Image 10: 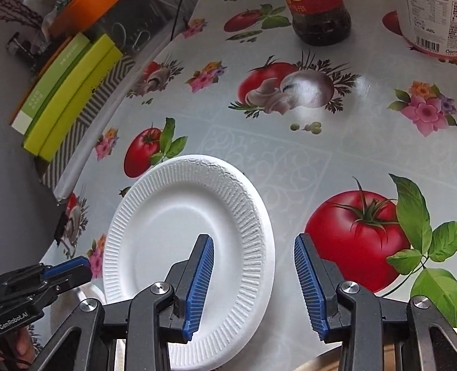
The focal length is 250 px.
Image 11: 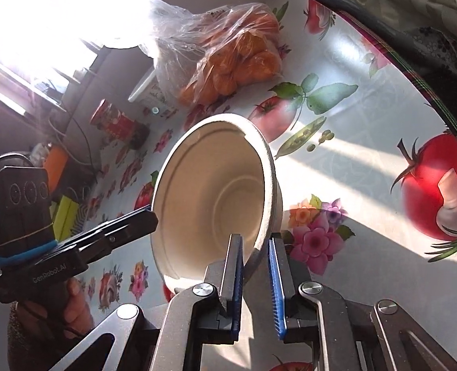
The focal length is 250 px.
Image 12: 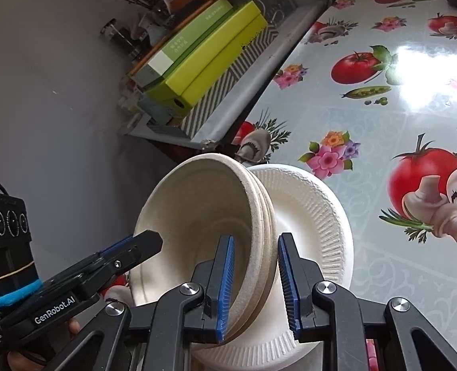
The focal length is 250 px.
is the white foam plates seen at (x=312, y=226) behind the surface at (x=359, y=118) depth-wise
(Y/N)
N.
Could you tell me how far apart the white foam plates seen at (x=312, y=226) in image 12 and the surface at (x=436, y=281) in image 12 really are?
That's roughly 0.100 metres.
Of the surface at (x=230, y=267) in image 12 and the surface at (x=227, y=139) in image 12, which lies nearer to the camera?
The surface at (x=230, y=267) in image 12 sits closer.
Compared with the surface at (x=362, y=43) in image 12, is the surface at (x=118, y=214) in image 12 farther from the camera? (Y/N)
Y.
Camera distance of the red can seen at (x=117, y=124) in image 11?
I'd say 0.498 metres.
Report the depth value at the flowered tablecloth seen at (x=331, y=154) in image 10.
It's roughly 0.166 metres from the lens.
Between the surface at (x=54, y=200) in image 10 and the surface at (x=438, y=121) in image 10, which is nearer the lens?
the surface at (x=438, y=121) in image 10
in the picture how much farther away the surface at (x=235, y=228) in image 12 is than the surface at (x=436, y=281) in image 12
0.082 metres farther.
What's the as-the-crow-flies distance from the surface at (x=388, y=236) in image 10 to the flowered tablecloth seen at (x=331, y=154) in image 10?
Somewhere around 0.072 metres.
